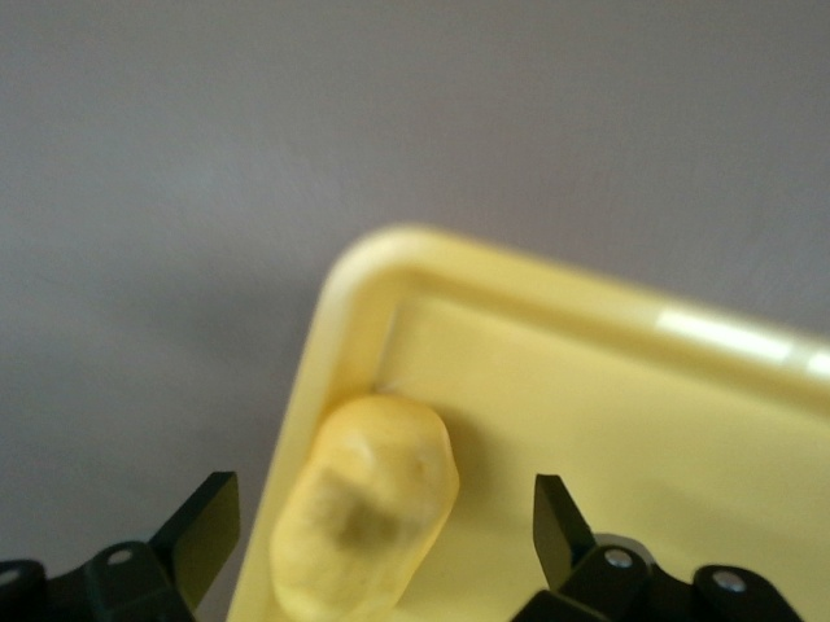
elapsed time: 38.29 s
Horizontal and vertical move so the jaws point at the pale yellow potato near <370, 512> (cm)? Digits only. Count left and down as positive.
(+0.8, +1.6)

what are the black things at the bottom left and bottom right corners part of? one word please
gripper

Still short of the pale yellow potato near <370, 512> after the jaws advance 1 centimetre straight ahead? Answer yes or no.
Yes

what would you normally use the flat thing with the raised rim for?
it's a tray, normally used for holding or carrying things.

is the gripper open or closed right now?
it's open

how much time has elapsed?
38.29 s

